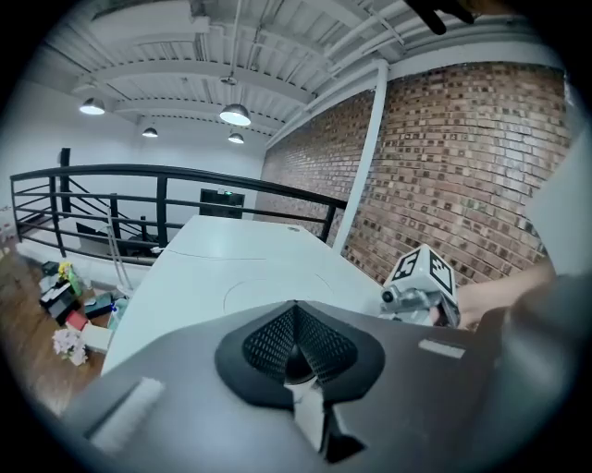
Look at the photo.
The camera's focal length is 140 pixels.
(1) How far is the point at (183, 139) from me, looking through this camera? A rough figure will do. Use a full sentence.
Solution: In this image, the depth of the point at (183, 139) is roughly 377 cm.
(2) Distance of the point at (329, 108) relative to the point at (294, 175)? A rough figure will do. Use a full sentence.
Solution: The real-world distance between the point at (294, 175) and the point at (329, 108) is approximately 132 cm.
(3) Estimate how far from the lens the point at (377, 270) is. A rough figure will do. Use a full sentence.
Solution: From where the picture was taken, the point at (377, 270) is about 102 cm away.
